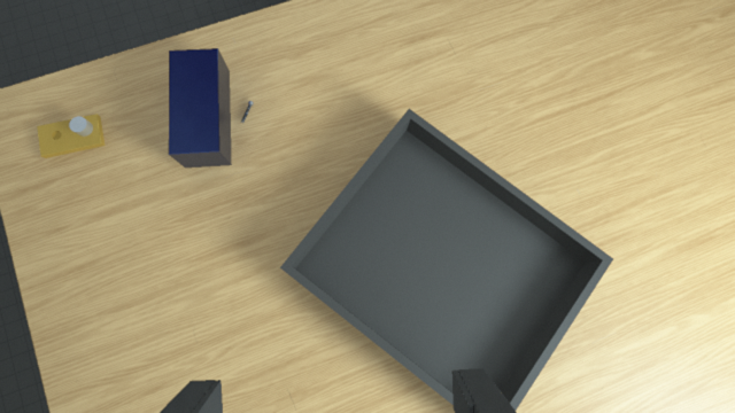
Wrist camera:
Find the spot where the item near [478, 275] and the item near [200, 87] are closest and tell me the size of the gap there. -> 12 cm
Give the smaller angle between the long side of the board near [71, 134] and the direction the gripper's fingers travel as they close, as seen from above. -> 12 degrees
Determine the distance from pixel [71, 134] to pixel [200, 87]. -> 16 cm
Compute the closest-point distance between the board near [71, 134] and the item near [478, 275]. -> 25 cm
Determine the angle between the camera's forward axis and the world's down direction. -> 12 degrees
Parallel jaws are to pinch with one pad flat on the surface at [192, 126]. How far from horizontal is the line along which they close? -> 90 degrees
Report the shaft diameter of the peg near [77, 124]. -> 2 cm
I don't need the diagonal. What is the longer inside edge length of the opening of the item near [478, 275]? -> 25 cm
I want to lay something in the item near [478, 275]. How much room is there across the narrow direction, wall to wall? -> 20 cm
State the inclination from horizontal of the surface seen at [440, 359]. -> 0 degrees
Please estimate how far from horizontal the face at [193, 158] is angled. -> 89 degrees
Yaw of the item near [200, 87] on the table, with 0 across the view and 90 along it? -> 86 degrees
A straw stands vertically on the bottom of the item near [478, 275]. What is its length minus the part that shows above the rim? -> 4 cm
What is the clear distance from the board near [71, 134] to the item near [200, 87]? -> 9 cm
